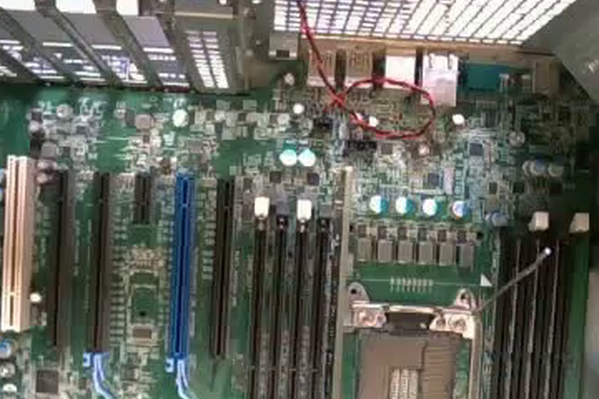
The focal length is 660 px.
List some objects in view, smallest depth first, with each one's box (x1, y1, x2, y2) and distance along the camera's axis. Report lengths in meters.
white expansion slot: [0, 155, 37, 332], 0.312 m
black RAM slot: [42, 170, 75, 347], 0.318 m
black RAM slot: [131, 173, 153, 226], 0.320 m
blue expansion slot: [166, 173, 196, 372], 0.322 m
black RAM slot: [210, 178, 235, 357], 0.323 m
black RAM slot: [87, 173, 111, 352], 0.323 m

